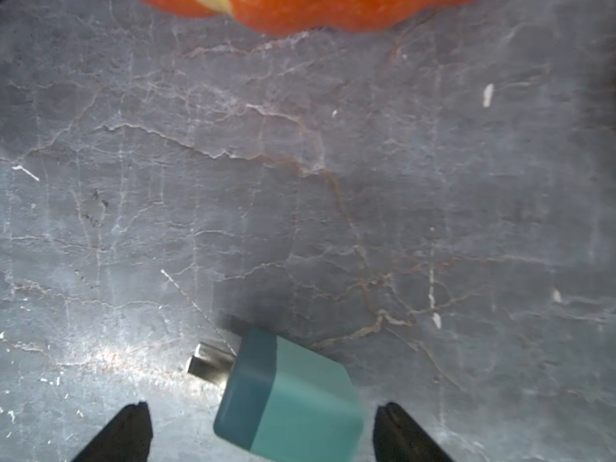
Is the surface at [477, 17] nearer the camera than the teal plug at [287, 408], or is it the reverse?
the teal plug at [287, 408]
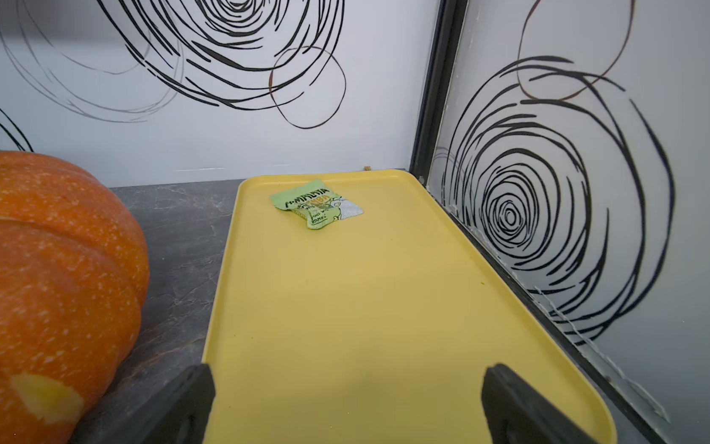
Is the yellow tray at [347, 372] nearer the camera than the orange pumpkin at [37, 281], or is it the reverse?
the orange pumpkin
